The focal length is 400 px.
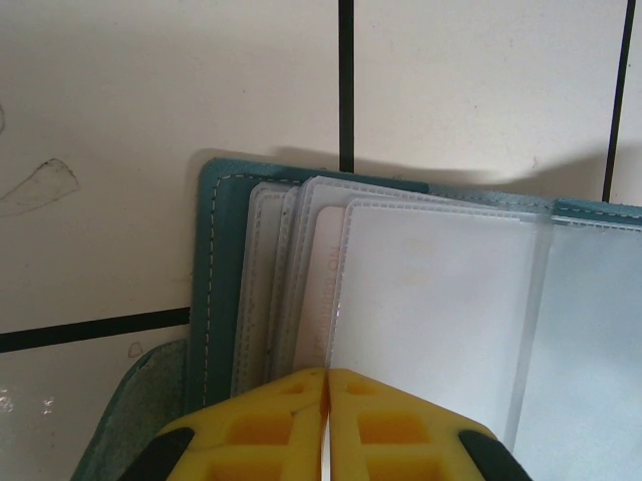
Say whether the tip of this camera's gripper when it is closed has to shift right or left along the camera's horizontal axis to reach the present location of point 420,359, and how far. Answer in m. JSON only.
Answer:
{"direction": "right", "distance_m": 0.025}

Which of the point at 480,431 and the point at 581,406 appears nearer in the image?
the point at 480,431

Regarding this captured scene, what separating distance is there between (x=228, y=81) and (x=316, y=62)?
21 millimetres

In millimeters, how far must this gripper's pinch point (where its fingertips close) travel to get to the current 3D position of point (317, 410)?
24

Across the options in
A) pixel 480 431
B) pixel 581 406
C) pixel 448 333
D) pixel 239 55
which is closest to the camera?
pixel 480 431

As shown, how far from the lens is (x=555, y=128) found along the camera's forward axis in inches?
4.79

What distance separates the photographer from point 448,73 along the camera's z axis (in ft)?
0.342

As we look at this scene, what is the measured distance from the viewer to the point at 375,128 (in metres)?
0.099

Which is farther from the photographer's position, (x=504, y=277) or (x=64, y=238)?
(x=504, y=277)

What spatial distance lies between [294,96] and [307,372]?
6.1cm

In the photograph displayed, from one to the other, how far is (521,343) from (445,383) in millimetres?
30

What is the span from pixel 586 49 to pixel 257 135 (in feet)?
0.352

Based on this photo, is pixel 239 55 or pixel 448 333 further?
pixel 448 333

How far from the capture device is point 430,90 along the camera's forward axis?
4.06 inches

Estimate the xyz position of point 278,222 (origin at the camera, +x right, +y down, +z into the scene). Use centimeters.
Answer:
(-0.9, -0.4, 8.6)

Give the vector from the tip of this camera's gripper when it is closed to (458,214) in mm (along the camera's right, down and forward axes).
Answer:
(33, -41, 5)

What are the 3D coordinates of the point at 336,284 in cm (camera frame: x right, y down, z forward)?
(0.4, 0.9, 8.8)

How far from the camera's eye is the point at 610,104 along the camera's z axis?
129mm

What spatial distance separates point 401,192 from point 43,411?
0.091m

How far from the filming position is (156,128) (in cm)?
8.1

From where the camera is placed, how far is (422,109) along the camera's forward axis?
0.103m

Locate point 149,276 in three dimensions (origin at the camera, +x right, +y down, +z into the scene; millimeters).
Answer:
(-37, 7, 85)

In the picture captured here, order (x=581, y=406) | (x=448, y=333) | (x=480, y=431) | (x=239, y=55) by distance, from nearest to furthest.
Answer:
(x=480, y=431) → (x=239, y=55) → (x=448, y=333) → (x=581, y=406)

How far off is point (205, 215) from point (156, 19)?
0.130 ft

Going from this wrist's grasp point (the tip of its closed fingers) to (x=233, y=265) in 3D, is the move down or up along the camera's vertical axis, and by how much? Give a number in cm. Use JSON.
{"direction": "up", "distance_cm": 2.9}

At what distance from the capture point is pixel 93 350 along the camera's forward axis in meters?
0.084

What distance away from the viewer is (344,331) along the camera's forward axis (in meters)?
0.091
